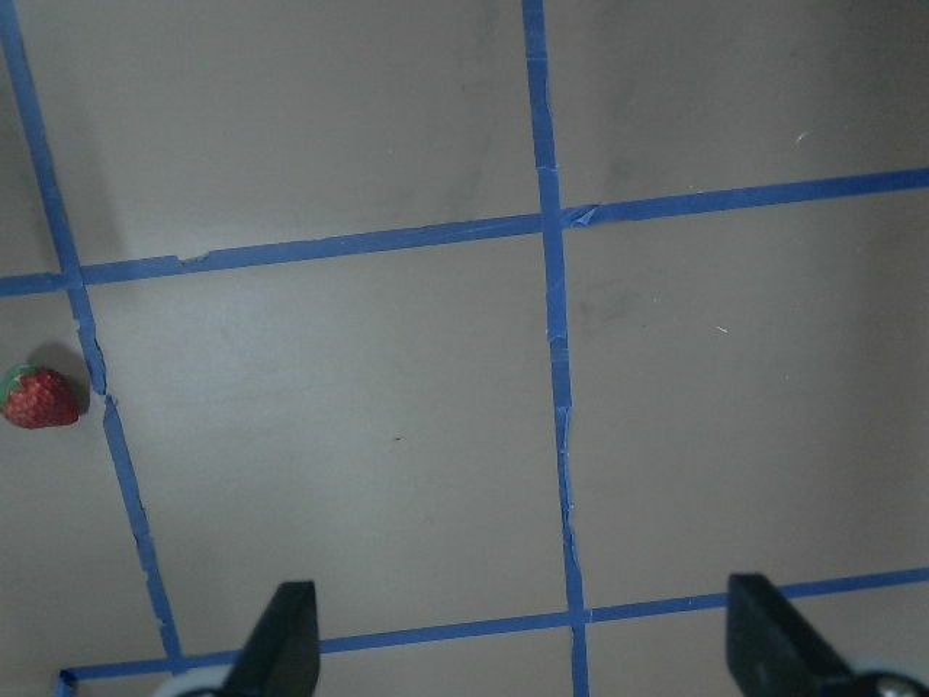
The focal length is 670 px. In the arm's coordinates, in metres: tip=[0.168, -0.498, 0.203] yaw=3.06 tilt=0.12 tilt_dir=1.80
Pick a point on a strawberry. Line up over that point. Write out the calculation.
Strawberry: at (37, 400)
Where the gripper would land: (478, 377)
Gap right in the picture ~ -0.216 m
Gap up in the picture ~ 0.003 m
Picture right, in the arm's axes = (cos(yaw), sin(yaw)) = (cos(3.06), sin(3.06)) = (-0.997, 0.082)
Picture up, in the arm's axes = (-sin(yaw), cos(yaw)) = (-0.082, -0.997)
Move = gap right * picture right + gap up * picture up = -0.216 * (-0.997, 0.082) + 0.003 * (-0.082, -0.997) = (0.215, -0.021) m
New position = tip + move = (0.168, -0.498) + (0.215, -0.021) = (0.383, -0.519) m
Distance to move = sqrt(0.215**2 + (-0.021)**2) = 0.216 m
Lined up before moving (within 0.02 m)? 0.216 >= 0.02, so no
